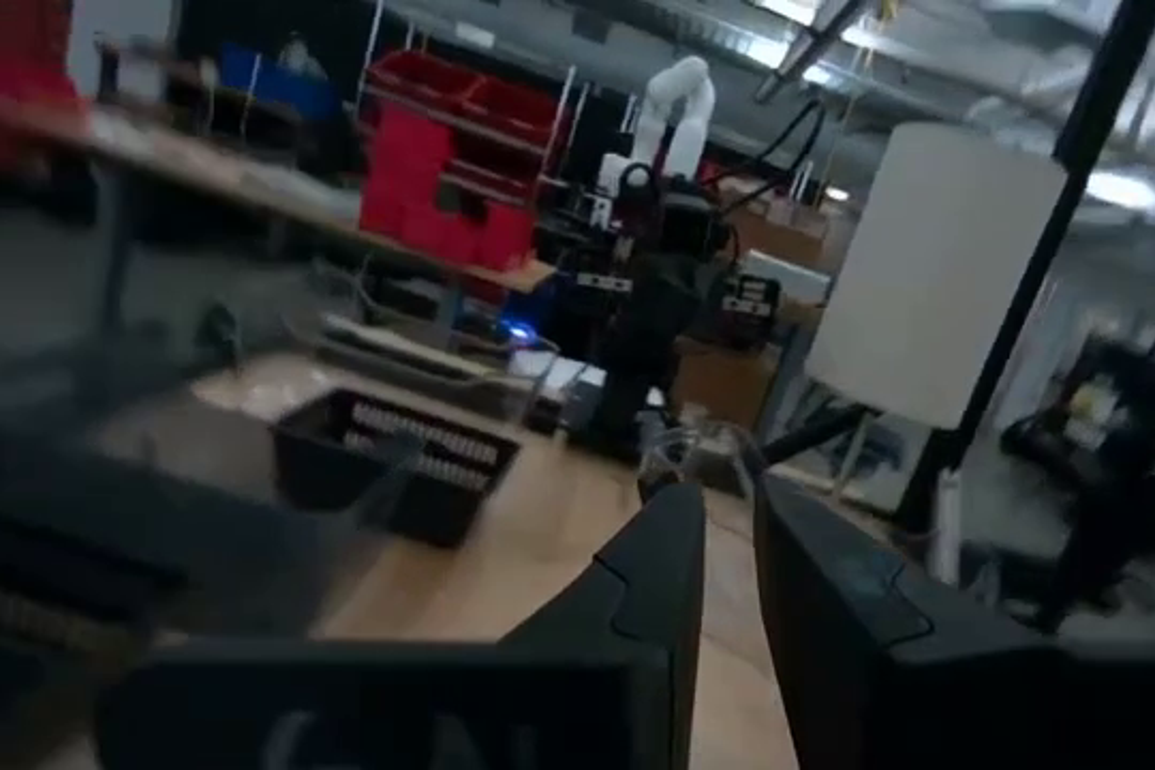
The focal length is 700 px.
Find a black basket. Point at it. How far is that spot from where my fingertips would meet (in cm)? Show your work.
Where the fingertips would meet: pixel (736, 513), depth: about 11.0 cm
Black basket: pixel (441, 484), depth: about 46.6 cm
Ahead = object depth - fingertip depth = 46.6 - 11.0 = 35.6 cm
Right of the fingertips: about -16.5 cm
Down from the fingertips: about 4.3 cm
Distance = sqrt(ahead^2 + right^2 + down^2) = sqrt(35.6^2 + (-16.5)^2 + 4.3^2) = 39.5 cm
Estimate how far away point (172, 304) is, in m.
3.278
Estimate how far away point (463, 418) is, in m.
0.730
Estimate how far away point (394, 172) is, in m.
2.177
